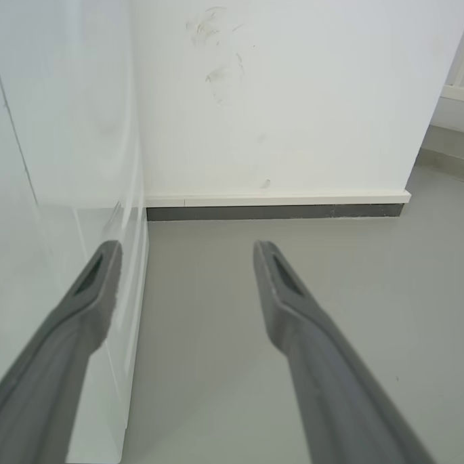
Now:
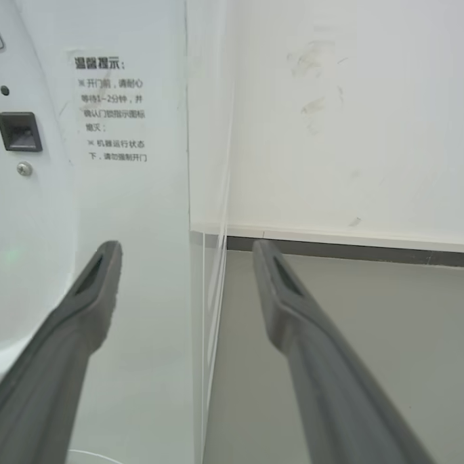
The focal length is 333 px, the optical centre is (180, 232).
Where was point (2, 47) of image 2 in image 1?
out of view
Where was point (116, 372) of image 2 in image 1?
[3, 343]
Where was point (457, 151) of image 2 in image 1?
[348, 111]
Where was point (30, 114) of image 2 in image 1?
out of view
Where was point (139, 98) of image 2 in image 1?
out of view
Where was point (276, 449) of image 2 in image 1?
[198, 398]
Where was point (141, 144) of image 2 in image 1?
out of view
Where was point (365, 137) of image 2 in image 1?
[267, 102]
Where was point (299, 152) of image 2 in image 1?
[208, 119]
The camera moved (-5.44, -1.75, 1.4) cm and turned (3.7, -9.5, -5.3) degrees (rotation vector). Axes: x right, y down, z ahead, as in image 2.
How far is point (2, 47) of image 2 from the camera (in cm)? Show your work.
Match in image 1: out of view, so can't triangulate
Depth ≈ 16.5 cm
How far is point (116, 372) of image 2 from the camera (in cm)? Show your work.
Match in image 1: (3, 343)
Lens distortion: small
Without the rotation = (3, 343) rotated by (-3.7, 9.5, 5.3) degrees = (56, 345)
Disparity in x = 56 - 116 = -60 px
Pixels from centre = 56 - 180 = -124 px
Depth = (focal length · move right - pixels from centre · move ahead) / disparity = (333 · (-5.44) - (-124) · 1.4) / (-60) = (-1811.52 - (-173.6)) / (-60) = -1637.92 / (-60) = 27.3 cm
